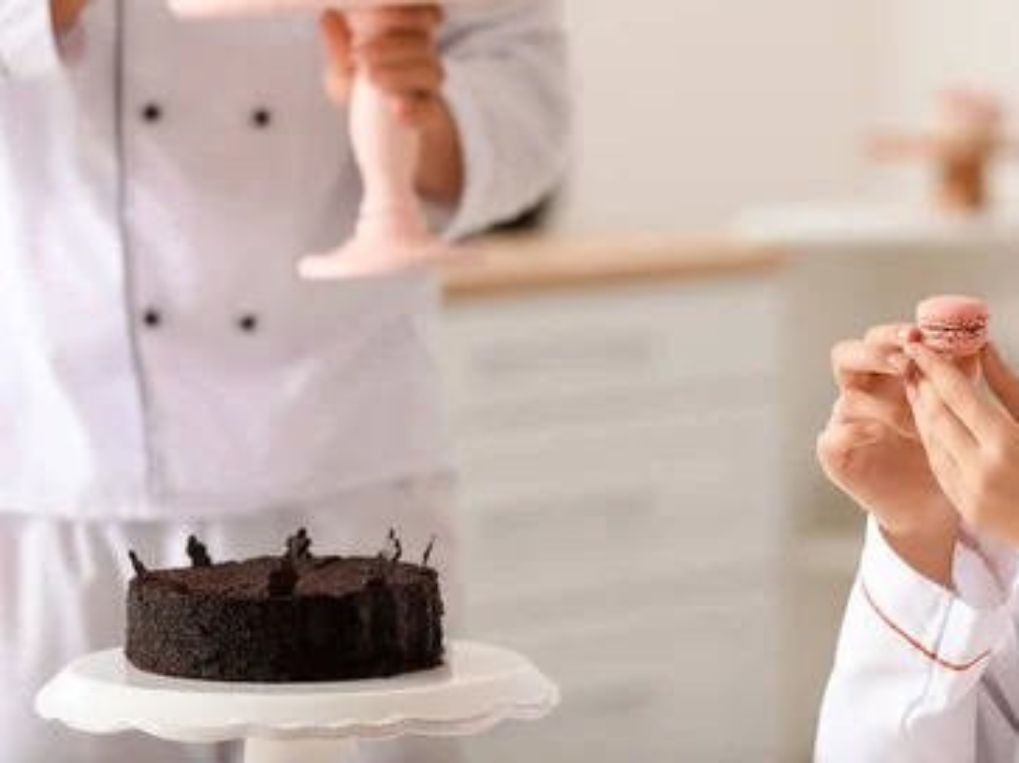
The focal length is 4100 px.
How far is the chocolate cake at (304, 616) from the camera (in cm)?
223.7
